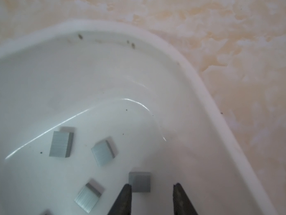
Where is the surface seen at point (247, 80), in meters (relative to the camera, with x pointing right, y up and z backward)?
(0.102, 0.024, -0.129)

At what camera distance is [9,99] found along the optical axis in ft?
0.265

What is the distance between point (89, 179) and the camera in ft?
0.357

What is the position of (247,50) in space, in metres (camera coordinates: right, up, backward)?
(0.107, 0.055, -0.136)

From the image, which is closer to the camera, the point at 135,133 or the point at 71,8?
the point at 135,133

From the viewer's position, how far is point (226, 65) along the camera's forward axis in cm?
13.2

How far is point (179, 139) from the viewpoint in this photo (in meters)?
0.114

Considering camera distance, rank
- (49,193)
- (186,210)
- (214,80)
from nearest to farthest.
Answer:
(186,210) → (49,193) → (214,80)

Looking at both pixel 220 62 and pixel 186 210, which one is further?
pixel 220 62

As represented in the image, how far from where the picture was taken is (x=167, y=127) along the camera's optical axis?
0.116 m

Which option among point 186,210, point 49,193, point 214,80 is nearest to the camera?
point 186,210

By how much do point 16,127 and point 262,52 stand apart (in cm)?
22.5

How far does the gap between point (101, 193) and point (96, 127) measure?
0.048 meters

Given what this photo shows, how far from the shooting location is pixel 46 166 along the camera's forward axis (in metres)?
0.112

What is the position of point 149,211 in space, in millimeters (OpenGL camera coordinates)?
(6, -75, -104)

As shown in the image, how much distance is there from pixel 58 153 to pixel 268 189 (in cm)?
17.5

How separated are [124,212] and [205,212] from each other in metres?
0.073

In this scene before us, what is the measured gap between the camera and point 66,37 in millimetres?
66

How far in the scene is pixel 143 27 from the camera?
139mm

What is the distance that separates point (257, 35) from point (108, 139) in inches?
7.01

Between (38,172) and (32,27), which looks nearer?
(38,172)

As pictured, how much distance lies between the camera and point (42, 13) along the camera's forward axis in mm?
143
